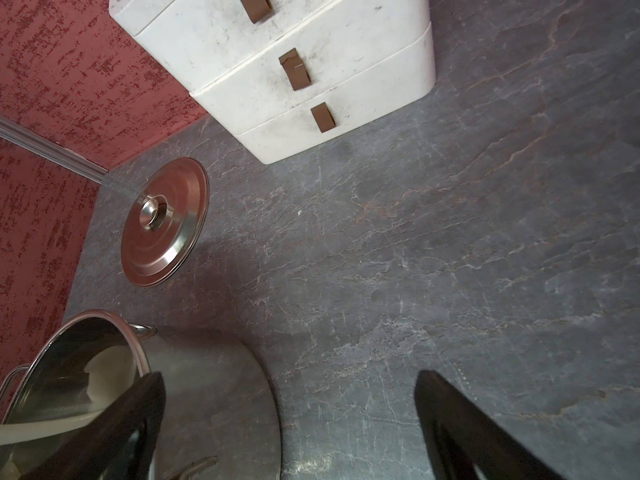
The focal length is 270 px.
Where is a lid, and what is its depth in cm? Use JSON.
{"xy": [166, 217], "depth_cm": 52.9}
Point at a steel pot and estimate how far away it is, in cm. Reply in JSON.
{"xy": [219, 429], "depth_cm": 23.0}
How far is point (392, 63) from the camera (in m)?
0.295
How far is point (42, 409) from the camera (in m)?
0.294
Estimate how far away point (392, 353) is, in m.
0.271
